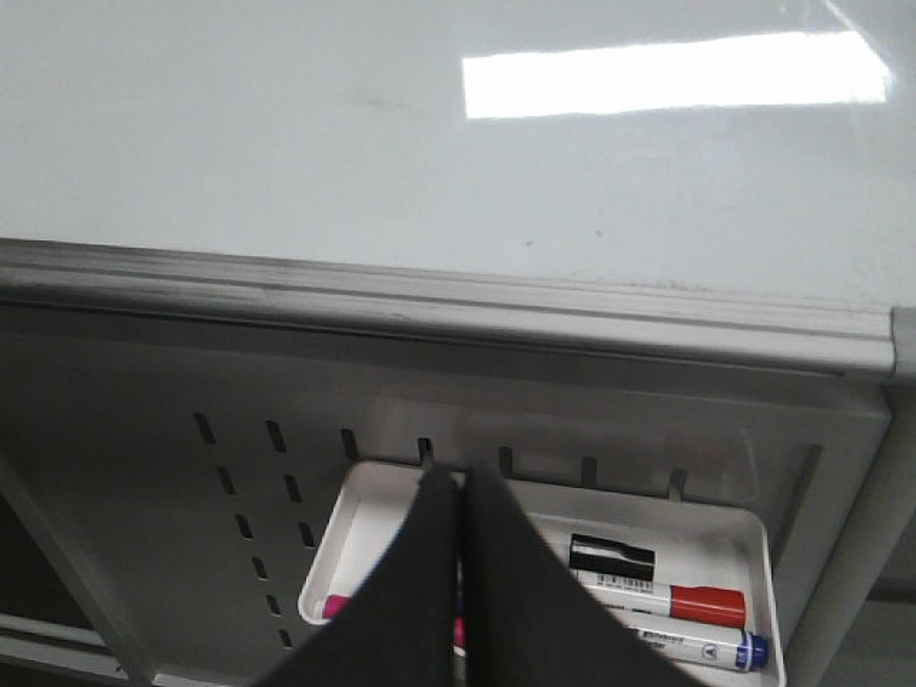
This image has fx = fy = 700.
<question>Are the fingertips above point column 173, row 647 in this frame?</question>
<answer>yes</answer>
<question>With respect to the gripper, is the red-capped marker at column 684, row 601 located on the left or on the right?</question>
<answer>right</answer>
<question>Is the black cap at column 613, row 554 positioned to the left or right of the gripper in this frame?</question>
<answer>right</answer>
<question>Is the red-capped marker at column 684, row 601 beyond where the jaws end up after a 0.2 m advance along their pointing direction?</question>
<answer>no</answer>
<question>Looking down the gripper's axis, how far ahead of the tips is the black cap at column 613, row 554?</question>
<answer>roughly 16.8 cm</answer>
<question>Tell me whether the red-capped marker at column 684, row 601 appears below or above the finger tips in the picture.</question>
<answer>below</answer>
